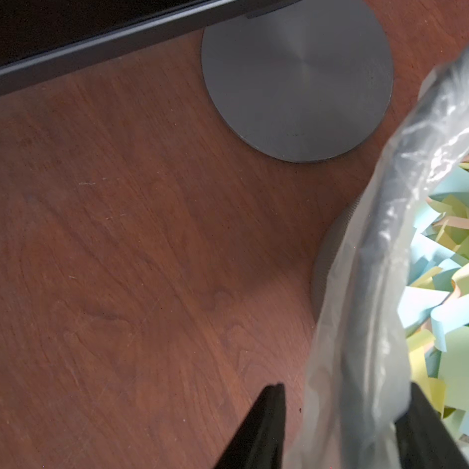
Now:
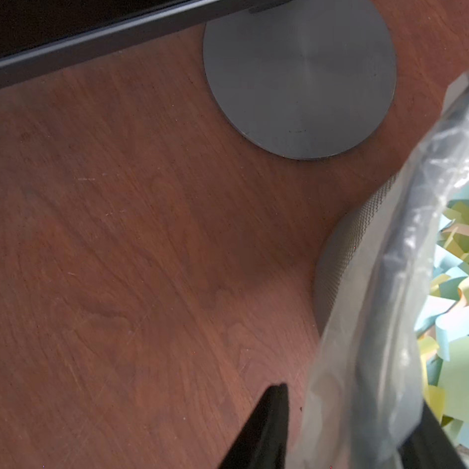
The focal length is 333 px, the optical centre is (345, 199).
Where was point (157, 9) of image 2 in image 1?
[153, 17]
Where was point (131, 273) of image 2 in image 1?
[131, 276]
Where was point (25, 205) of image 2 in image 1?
[26, 209]
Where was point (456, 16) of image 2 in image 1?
[452, 18]
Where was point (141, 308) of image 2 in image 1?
[141, 311]
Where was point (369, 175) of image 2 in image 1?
[367, 177]
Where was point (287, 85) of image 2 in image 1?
[285, 88]
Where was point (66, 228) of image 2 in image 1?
[67, 231]
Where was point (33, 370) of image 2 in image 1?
[34, 373]
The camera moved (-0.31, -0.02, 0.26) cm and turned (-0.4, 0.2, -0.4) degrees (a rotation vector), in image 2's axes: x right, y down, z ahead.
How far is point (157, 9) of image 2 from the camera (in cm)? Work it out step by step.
Same point in image 1: (153, 17)
Lens distortion: small, but non-square pixels can throw off triangulation
Estimated depth: about 14.2 cm
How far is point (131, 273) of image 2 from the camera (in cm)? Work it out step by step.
Same point in image 1: (131, 276)
Lens distortion: small, but non-square pixels can throw off triangulation
Estimated depth: about 28.9 cm
